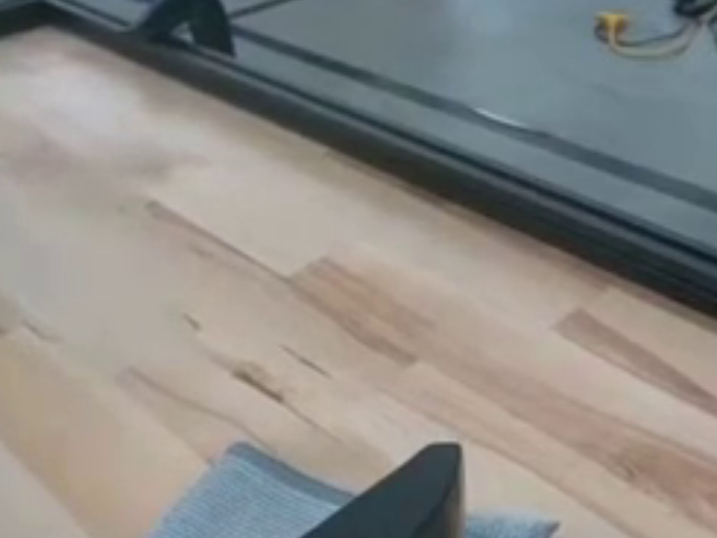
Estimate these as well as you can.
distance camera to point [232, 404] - 368 mm
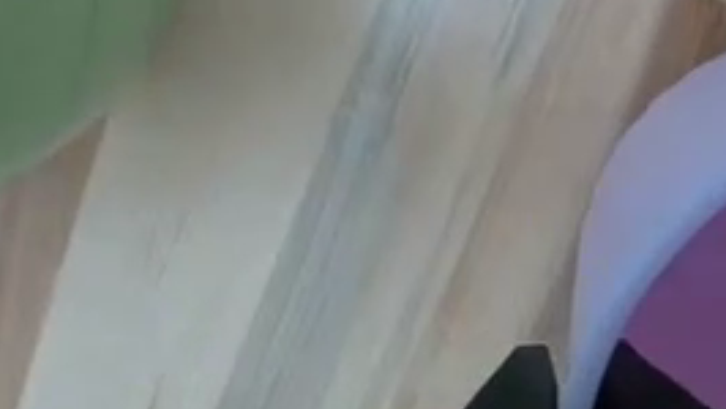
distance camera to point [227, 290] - 195 mm
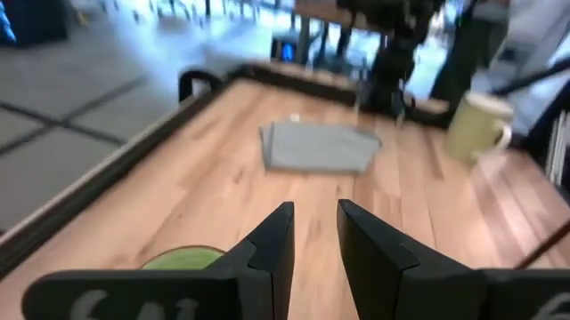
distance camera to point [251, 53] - 3410 mm
